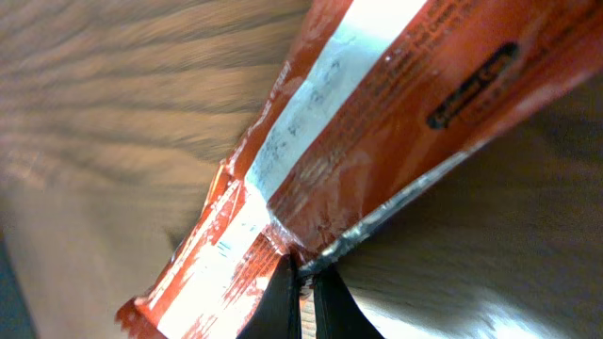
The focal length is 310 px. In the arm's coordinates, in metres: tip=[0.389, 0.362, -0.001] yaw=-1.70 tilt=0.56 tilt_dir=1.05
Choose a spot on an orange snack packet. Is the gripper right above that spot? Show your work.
Orange snack packet: pixel (415, 75)
Where the gripper would land: (309, 269)
Offset right in the picture ≈ 0.029 m
Offset up in the picture ≈ 0.060 m
Picture right, in the arm's axes = (cos(yaw), sin(yaw)) = (cos(-1.70), sin(-1.70)) = (-0.129, -0.992)
Picture up, in the arm's axes = (-sin(yaw), cos(yaw)) = (0.992, -0.129)
Move = offset right * picture right + offset up * picture up = 0.029 * (-0.129, -0.992) + 0.060 * (0.992, -0.129) = (0.056, -0.037) m
New position = tip + move = (0.389, 0.362) + (0.056, -0.037) = (0.445, 0.325) m
Length of the move = sqrt(0.056^2 + (-0.037)^2) = 0.067 m
Lined up (within 0.02 m)? 0.067 >= 0.02, so no
